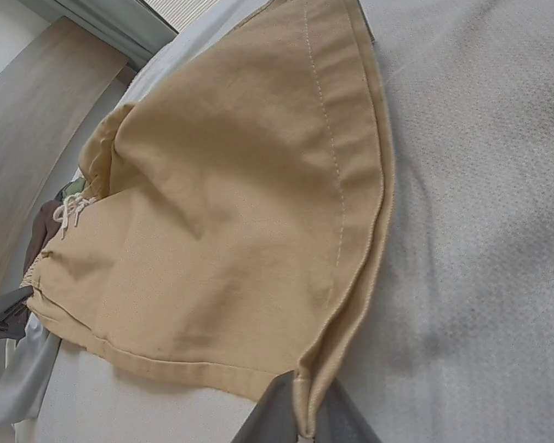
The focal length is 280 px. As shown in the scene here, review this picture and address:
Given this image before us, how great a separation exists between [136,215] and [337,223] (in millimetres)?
178

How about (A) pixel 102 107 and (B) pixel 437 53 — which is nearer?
(B) pixel 437 53

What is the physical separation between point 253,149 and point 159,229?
0.333ft

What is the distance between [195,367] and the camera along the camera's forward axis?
120mm

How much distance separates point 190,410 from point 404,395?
101mm

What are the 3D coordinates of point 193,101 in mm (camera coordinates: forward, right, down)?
(148, -47, -66)

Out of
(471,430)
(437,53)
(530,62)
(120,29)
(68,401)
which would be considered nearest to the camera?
(471,430)

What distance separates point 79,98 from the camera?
0.980m

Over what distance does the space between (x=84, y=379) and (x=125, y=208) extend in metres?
0.164

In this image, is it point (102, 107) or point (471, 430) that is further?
point (102, 107)

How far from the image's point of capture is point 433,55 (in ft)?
0.361

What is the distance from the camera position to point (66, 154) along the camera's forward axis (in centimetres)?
93.3

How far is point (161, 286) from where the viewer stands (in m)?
0.160

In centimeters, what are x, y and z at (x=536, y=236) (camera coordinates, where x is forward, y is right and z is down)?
(6.0, 7.2, 0.4)

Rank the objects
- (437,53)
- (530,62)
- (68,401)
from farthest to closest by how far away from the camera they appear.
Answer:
(68,401)
(437,53)
(530,62)

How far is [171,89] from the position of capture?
16.0cm

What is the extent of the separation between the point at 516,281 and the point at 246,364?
99 millimetres

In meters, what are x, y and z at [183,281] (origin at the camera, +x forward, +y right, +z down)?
(0.149, -0.051, 0.032)

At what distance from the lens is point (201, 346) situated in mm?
122

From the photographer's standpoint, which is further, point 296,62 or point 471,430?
point 296,62

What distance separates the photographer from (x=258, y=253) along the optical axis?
0.121 meters

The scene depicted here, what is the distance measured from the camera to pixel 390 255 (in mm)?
88

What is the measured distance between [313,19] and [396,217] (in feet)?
0.304
